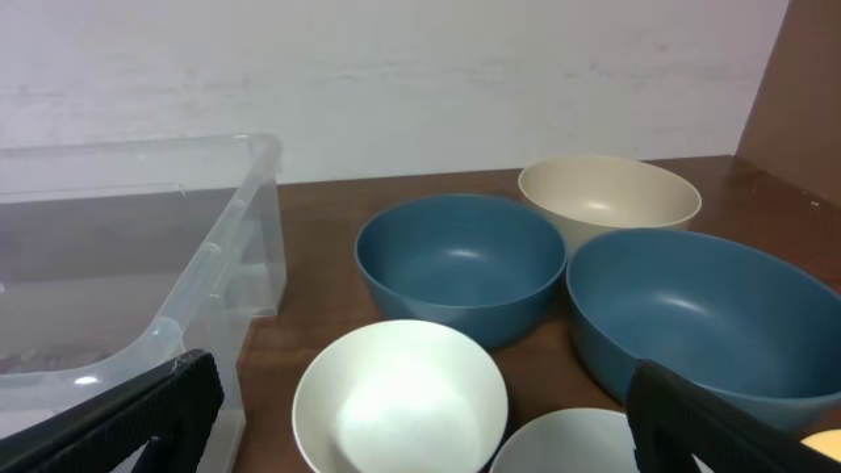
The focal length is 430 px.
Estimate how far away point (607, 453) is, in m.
0.23
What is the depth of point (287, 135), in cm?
55.7
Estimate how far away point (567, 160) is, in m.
0.49
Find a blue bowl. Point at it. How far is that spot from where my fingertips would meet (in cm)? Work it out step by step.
Where the fingertips would meet: at (415, 391), depth ≈ 9.5 cm
Blue bowl: at (463, 254), depth ≈ 41.6 cm
Forward = object depth - fingertip depth = 41.6 - 9.5 = 32.1 cm
Right of the fingertips ≈ 4.5 cm
Down from the fingertips ≈ -1.6 cm
Straight-line distance = √(forward² + right² + down²) = √(32.1² + 4.5² + (-1.6)²) = 32.5 cm
